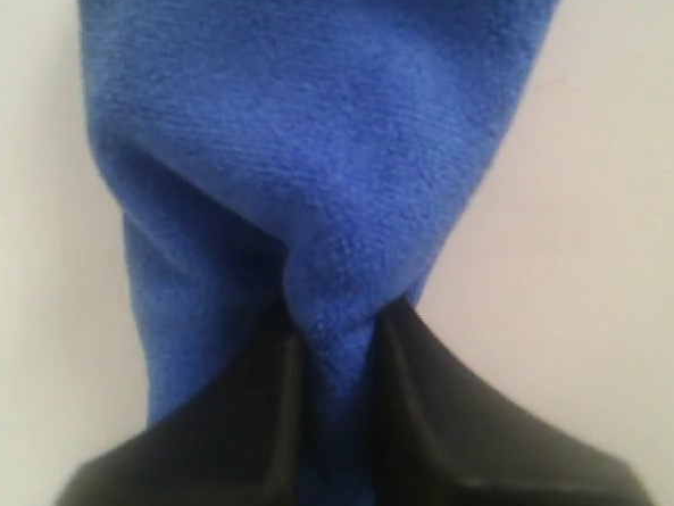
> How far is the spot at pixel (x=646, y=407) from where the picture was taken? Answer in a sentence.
The camera is 14.8 cm from the spot at pixel (x=646, y=407).
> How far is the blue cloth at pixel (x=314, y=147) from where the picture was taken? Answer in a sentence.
The camera is 9.6 cm from the blue cloth at pixel (x=314, y=147).
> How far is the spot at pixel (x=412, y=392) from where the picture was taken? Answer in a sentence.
The camera is 8.1 cm from the spot at pixel (x=412, y=392).
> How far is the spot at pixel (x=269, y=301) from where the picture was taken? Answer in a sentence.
The camera is 11.7 cm from the spot at pixel (x=269, y=301).
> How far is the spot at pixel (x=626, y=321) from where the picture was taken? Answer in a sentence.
The camera is 14.2 cm from the spot at pixel (x=626, y=321).
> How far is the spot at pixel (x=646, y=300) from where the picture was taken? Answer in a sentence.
The camera is 14.1 cm from the spot at pixel (x=646, y=300).
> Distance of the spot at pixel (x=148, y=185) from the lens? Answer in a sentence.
It's 10.8 cm away.
